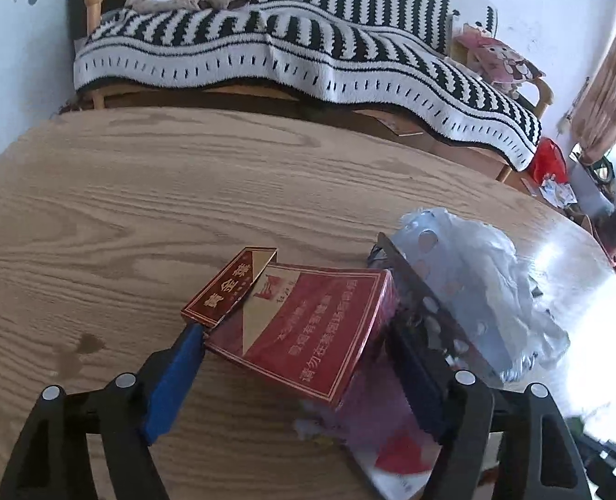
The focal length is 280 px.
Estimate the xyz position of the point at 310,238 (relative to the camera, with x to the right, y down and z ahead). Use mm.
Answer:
(2, -9, 209)

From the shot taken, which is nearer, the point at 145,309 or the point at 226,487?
the point at 226,487

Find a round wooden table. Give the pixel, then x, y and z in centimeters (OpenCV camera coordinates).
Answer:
(115, 208), at (-15.2, -3.3, 18.6)

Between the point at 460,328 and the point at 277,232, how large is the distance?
13.9cm

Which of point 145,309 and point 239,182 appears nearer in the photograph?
point 145,309

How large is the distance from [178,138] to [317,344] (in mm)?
252

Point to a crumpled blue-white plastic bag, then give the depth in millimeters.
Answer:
[475, 273], 133 millimeters

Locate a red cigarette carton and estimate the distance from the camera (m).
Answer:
[310,323], 0.106 m

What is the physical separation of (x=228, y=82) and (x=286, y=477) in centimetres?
80.5

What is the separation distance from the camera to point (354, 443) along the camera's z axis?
119mm

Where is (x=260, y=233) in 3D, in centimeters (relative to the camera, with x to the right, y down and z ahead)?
(-3.4, -1.2, 20.2)

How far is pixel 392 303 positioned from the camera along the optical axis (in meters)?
0.116

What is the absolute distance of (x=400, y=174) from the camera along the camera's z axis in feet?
0.950

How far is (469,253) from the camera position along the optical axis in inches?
5.37

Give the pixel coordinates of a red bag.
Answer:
(550, 161)

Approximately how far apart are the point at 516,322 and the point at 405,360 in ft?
0.265

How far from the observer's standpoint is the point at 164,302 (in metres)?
0.155

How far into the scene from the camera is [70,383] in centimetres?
10.7

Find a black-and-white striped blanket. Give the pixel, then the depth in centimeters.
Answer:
(291, 42), 58.0 centimeters

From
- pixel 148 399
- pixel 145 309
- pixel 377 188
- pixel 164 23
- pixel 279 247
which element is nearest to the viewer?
pixel 148 399

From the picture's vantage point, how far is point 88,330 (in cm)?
13.0

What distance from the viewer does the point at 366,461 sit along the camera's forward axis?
0.113m
